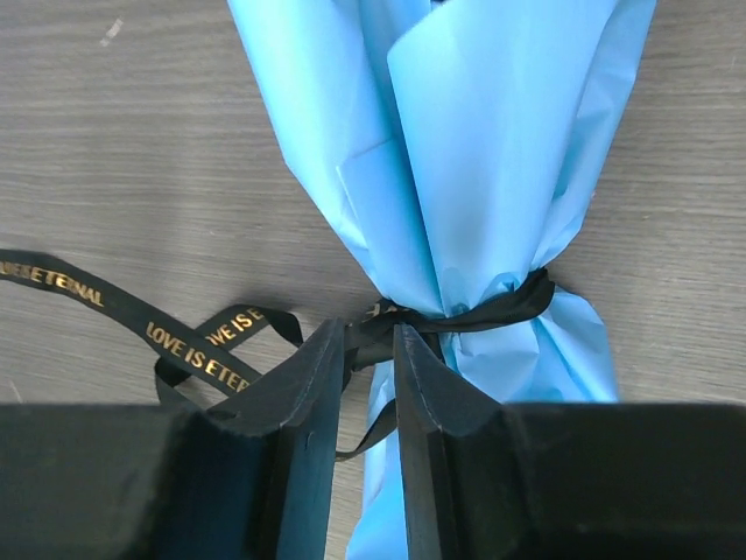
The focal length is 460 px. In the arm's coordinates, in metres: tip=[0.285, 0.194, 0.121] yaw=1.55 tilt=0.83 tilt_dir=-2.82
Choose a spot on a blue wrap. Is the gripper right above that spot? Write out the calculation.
Blue wrap: pixel (447, 131)
Where the gripper would land: (404, 312)
Offset right in the image ≈ 0.022 m
Offset up in the image ≈ 0.067 m
Image right, in the arm's axes = (cos(yaw), sin(yaw)) = (cos(1.55), sin(1.55)) = (0.021, 1.000)
Image up, in the arm's axes = (-sin(yaw), cos(yaw)) = (-1.000, 0.021)
Move = offset right * image right + offset up * image up = 0.022 * (0.021, 1.000) + 0.067 * (-1.000, 0.021) = (-0.067, 0.023) m
Goal = tip + move = (0.285, 0.194) + (-0.067, 0.023) = (0.218, 0.217) m
Length of the move = sqrt((-0.067)^2 + 0.023^2) = 0.071 m
Lined up (within 0.02 m)? 0.071 >= 0.02, so no
